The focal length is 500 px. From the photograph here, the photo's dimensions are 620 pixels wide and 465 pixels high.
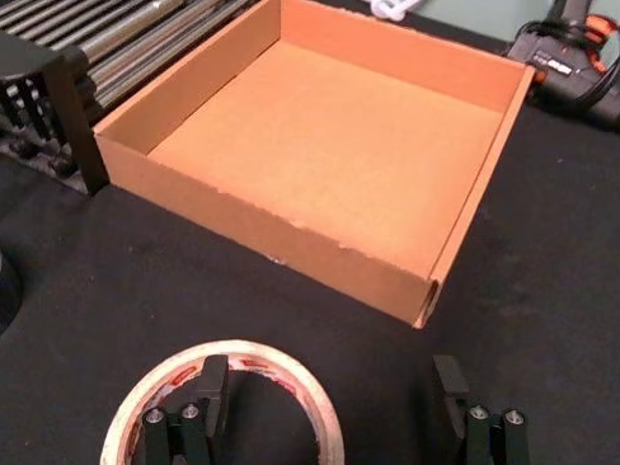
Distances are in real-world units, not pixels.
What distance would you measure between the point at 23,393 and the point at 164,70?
0.661 feet

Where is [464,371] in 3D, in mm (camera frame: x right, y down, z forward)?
(70, 63, 227)

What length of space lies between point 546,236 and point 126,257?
231mm

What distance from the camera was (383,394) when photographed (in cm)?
21.9

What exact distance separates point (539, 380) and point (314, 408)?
103 millimetres

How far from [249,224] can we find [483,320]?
125 millimetres

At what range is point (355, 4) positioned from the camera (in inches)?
17.93

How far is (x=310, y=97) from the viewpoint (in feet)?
1.171

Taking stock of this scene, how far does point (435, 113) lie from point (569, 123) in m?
0.096

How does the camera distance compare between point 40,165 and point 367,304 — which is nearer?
point 367,304

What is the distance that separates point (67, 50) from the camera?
0.803 ft

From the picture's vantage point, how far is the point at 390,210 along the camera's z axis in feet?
0.948

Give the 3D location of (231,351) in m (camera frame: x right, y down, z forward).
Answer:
(-0.035, 0.053, 0.223)

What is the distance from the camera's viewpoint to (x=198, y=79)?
331 mm

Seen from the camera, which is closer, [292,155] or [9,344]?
[9,344]

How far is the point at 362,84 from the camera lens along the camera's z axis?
1.215ft

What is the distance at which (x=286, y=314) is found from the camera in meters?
0.243

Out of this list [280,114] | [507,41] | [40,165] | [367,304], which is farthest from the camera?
[507,41]

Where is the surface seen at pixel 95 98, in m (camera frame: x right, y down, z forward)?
(-0.116, -0.073, 0.270)

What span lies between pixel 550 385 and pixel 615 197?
14.4cm

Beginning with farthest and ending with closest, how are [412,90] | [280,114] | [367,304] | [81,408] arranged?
[412,90]
[280,114]
[367,304]
[81,408]

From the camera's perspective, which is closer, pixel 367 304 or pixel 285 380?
pixel 285 380

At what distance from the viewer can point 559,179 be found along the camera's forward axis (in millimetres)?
313
